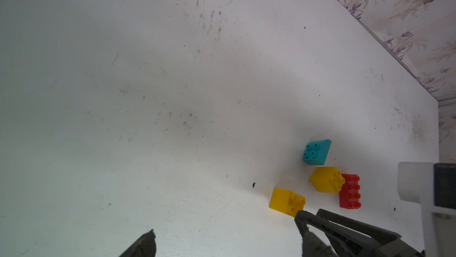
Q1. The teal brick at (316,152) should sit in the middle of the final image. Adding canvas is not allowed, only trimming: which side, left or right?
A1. Left.

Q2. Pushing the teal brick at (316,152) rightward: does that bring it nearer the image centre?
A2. No.

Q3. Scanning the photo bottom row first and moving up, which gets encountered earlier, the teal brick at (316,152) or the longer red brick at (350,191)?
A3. The longer red brick.

